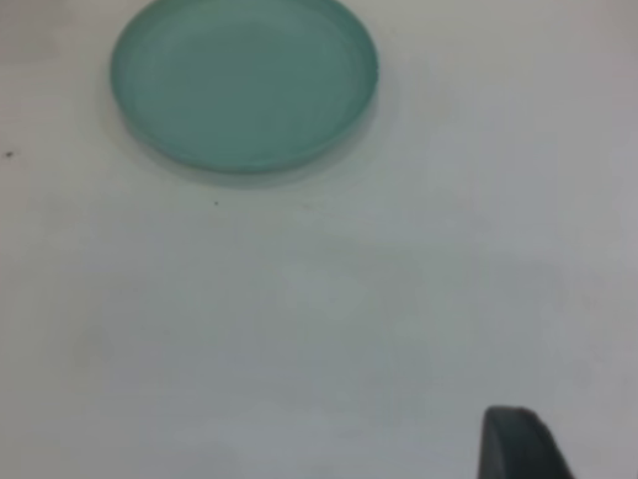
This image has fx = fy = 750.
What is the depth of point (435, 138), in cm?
63.0
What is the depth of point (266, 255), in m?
0.565
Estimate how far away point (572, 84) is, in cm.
66.4
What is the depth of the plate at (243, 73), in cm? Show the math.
True size ≈ 22.8 cm
Edge pixels: (111, 74), (377, 74)
Size in pixels = 377 - 111 = 266 px
Depth = focal length × true size / size in pixels = 750 × 22.8 / 266 = 64.3 cm
